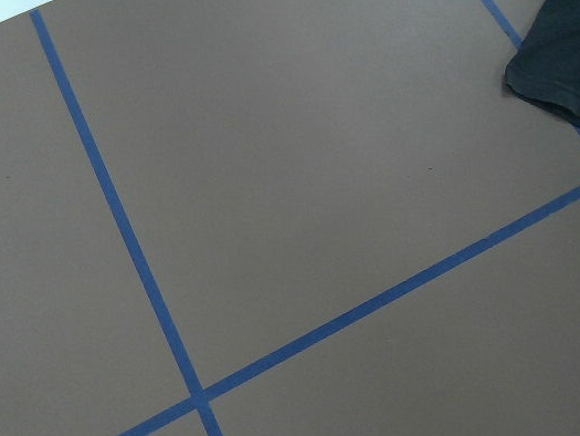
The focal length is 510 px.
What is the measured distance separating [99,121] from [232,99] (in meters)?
0.121

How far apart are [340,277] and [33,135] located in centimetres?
30.3

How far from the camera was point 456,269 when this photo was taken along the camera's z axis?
0.426 m

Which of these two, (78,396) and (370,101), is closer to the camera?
(78,396)

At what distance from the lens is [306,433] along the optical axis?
39.7 cm

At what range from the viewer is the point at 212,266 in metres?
0.435

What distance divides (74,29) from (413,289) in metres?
0.400

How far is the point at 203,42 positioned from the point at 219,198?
15.8 cm

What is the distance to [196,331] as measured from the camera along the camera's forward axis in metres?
0.420

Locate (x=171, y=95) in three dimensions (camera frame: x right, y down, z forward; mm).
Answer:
(-109, -113, 478)

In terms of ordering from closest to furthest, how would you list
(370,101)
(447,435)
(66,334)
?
1. (447,435)
2. (66,334)
3. (370,101)

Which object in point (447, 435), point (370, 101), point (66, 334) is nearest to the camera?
point (447, 435)

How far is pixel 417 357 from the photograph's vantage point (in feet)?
1.340

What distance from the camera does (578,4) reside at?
0.488 metres

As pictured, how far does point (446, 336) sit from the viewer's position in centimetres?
41.2

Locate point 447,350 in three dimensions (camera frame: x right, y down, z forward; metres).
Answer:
(0.127, 0.106, 0.409)

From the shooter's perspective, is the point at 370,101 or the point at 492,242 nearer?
the point at 492,242

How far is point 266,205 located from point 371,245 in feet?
0.317

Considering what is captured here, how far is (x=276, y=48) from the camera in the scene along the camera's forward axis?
48.8cm

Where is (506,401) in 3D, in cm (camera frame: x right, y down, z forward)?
(16.9, 14.3, 39.7)

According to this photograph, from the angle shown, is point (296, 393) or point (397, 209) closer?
point (296, 393)

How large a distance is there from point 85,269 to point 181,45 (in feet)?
0.735

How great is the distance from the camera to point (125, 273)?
1.428ft
